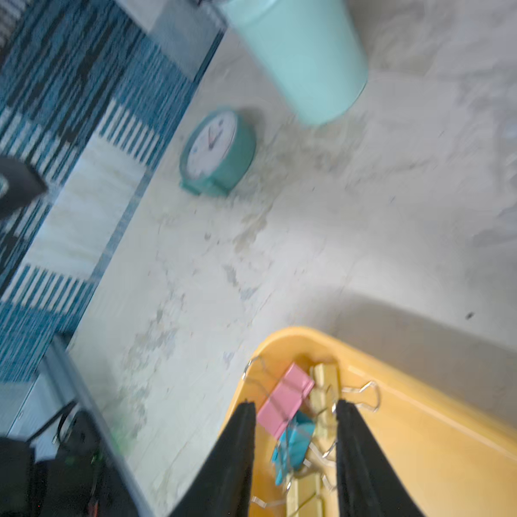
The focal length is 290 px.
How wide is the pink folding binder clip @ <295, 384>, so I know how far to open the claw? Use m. It measures about 0.026 m.
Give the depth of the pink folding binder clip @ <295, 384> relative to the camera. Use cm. Its depth is about 24.5 cm.
